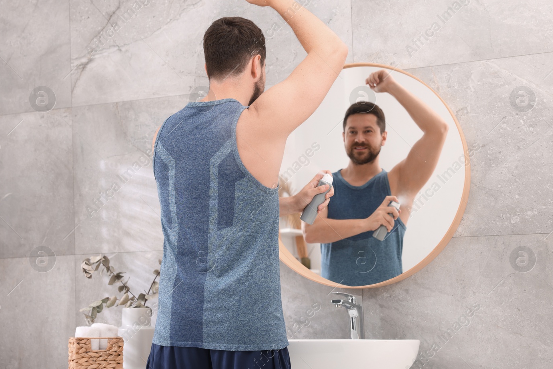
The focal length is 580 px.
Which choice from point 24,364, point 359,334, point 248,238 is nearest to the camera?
point 248,238

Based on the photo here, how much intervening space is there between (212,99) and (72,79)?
3.60 ft

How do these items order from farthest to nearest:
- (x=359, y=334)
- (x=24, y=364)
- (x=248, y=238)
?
(x=24, y=364), (x=359, y=334), (x=248, y=238)

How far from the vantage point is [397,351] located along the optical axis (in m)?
1.36

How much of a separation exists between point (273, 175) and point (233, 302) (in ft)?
0.77

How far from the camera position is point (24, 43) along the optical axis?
2.08 meters

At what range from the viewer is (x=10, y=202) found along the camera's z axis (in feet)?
6.71

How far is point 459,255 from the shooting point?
159cm

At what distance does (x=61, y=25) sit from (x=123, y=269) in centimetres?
89

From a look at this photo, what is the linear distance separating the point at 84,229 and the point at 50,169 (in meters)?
0.25

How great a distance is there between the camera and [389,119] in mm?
1661

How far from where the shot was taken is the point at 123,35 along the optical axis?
1.97 metres

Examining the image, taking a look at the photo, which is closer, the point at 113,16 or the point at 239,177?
the point at 239,177

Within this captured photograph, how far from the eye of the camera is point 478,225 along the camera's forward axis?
1.58m

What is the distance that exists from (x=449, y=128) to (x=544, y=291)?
0.50 metres

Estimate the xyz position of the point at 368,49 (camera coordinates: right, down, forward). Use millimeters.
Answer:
(275, -406, 1723)

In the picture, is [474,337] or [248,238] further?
[474,337]

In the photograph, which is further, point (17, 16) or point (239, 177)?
point (17, 16)

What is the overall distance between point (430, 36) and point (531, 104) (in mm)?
340

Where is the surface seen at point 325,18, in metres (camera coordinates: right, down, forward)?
(0.15, -0.51, 1.76)

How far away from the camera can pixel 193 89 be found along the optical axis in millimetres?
1881

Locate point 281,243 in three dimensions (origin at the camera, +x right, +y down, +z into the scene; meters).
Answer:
(0.01, 0.18, 1.74)

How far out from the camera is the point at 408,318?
1.61m
